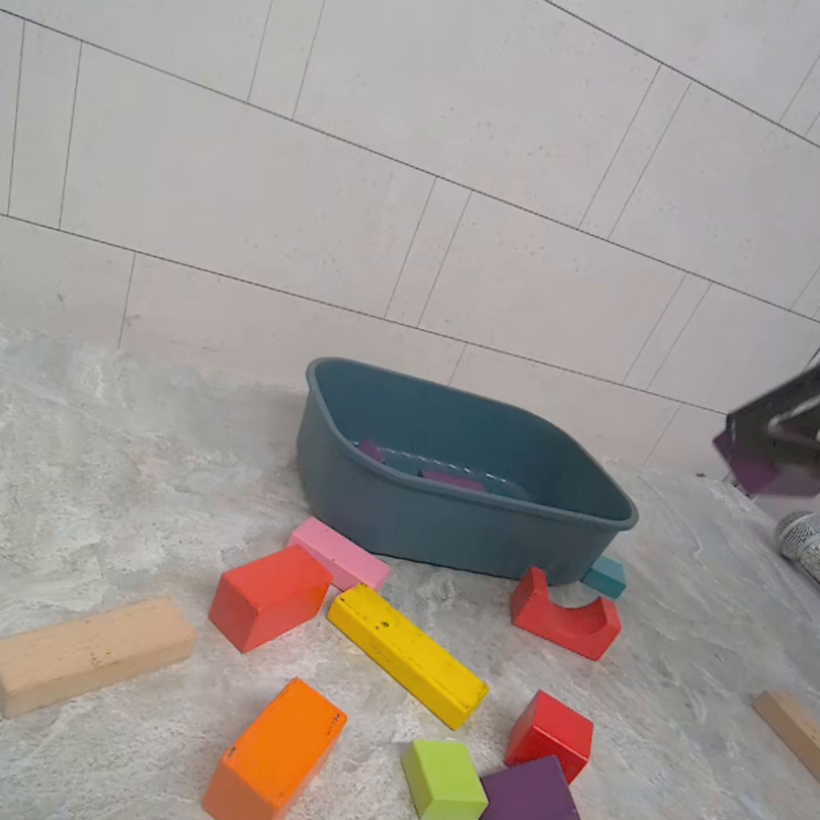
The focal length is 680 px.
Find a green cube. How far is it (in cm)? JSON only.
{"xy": [448, 797], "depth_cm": 31.0}
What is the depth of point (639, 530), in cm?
69.5
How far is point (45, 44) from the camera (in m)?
0.498
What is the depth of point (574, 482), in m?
0.613
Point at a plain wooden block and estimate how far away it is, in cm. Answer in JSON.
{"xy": [44, 666], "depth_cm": 28.9}
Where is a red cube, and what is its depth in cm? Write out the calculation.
Location: (550, 733)
Opposite edges: (515, 726), (592, 747)
Size in the image = sqrt((592 - 515)**2 + (747 - 726)**2) = 80 px
Physical size ~ 4.0 cm
Depth = focal length * physical size / size in the image = 680 * 4.0 / 80 = 34.0 cm
